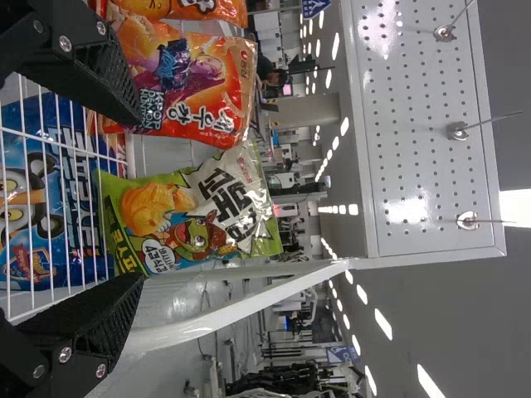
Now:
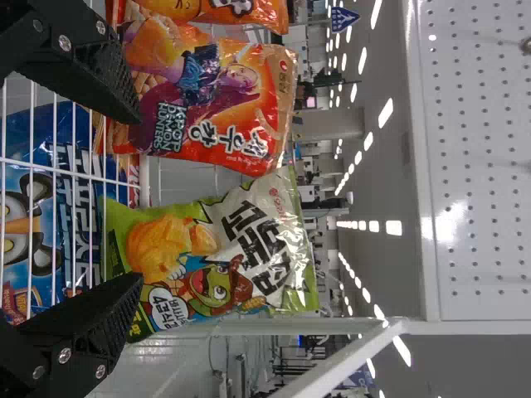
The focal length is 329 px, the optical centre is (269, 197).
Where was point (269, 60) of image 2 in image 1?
[231, 50]
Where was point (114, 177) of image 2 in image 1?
[105, 154]
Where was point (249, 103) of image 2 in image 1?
[216, 87]
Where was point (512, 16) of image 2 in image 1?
[427, 10]
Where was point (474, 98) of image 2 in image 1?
[400, 77]
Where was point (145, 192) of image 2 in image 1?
[132, 168]
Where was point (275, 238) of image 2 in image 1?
[243, 196]
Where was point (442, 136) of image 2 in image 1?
[375, 109]
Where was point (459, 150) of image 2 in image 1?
[389, 120]
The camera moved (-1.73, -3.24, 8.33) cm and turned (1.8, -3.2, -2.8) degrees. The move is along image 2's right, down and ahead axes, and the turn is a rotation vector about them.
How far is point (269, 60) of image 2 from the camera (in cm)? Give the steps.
Match in image 1: (231, 50)
Lens distortion: small
Corrected for the turn = (231, 50) rotated by (-1.8, 3.2, 2.8) degrees = (257, 62)
Parallax in x = 257 - 269 = -12 px
Pixels from centre = 257 - 269 = -12 px
Depth = (focal length × move right - pixels from centre × move ahead) / parallax = (329 × (-1.73) - (-12) × 8.33) / (-12) = (-569.17 - (-99.96)) / (-12) = -469.21 / (-12) = 39.1 cm
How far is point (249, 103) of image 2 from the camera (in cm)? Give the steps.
Match in image 1: (216, 87)
Lens distortion: small
Corrected for the turn = (216, 87) rotated by (-1.8, 3.2, 2.8) degrees = (240, 97)
Parallax in x = 240 - 249 = -9 px, too small to triangulate
Estimated depth ≈ 37.1 cm
